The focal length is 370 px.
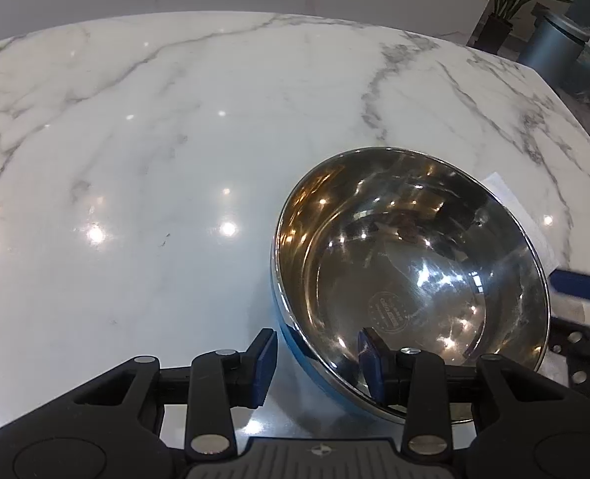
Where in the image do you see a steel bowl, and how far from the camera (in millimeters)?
(412, 276), 171 millimeters

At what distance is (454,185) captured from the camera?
16.6 cm

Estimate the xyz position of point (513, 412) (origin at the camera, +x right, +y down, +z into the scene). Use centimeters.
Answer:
(4.3, 3.4, 5.8)

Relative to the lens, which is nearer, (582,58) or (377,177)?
(377,177)

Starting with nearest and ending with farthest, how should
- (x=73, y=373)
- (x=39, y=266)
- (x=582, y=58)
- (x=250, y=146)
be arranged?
(x=73, y=373) → (x=39, y=266) → (x=250, y=146) → (x=582, y=58)

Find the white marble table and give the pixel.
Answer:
(139, 167)

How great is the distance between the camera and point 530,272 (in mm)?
150

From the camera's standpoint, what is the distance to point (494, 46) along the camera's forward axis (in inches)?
55.09

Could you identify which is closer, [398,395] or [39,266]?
[398,395]

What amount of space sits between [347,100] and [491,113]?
18.4cm

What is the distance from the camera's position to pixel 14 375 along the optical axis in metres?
0.14

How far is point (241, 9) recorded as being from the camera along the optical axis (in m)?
1.17

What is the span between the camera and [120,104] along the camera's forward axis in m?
0.26

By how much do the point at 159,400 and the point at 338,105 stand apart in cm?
28.1

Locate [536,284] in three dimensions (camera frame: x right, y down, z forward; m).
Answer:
(0.113, 0.021, 0.146)

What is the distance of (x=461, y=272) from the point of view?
0.559 feet

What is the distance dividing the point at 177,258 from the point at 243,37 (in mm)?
268

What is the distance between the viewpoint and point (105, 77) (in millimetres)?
281

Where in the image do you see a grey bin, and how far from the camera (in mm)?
[556,48], 1213 mm

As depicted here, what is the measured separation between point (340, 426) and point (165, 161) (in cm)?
19.6
